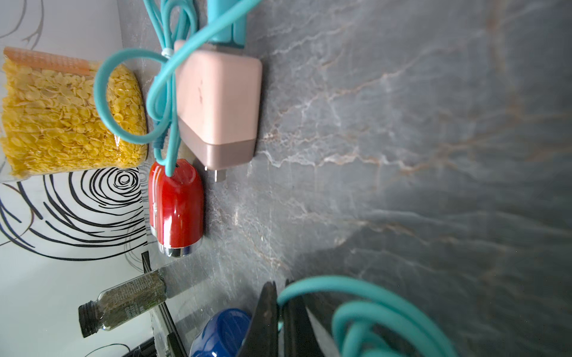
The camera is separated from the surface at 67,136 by 218 millimeters.
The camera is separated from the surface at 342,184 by 73 millimeters.
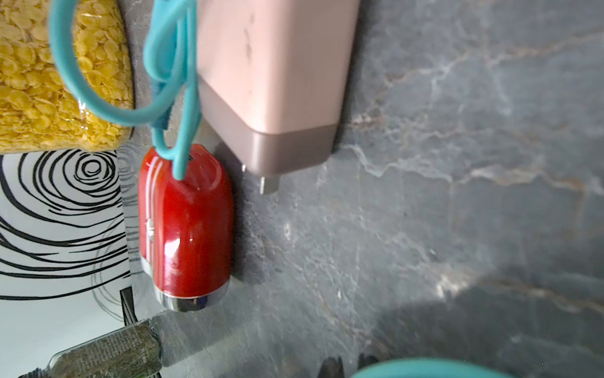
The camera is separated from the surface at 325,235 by 109 millimeters.
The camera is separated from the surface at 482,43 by 58 millimeters.
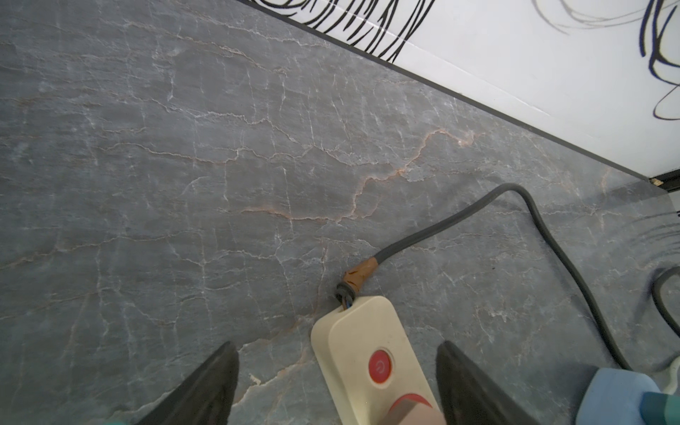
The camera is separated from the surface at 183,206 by 143 millimeters.
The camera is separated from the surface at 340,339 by 124 millimeters.
